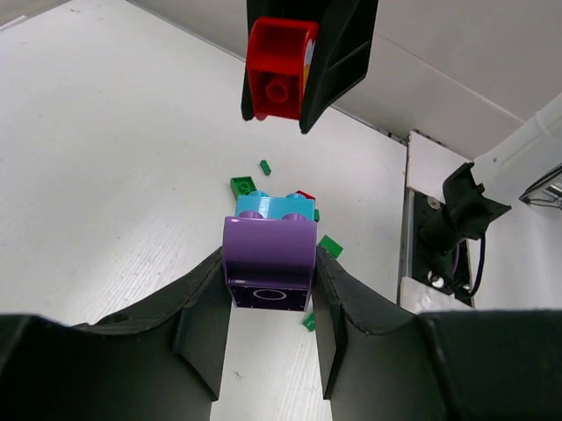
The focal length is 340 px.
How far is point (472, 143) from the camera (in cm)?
76.6
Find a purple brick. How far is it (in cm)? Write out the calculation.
Location: (268, 253)
Edges: (222, 258), (314, 263)
Size in the image = √((314 - 222)² + (263 - 258)²) = 92 px
Physical size ≈ 3.1 cm
Distance from the camera = focal length · physical size / size in the image = 340 · 3.1 / 92 = 11.5 cm
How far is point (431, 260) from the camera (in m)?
0.553
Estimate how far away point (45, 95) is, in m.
0.474
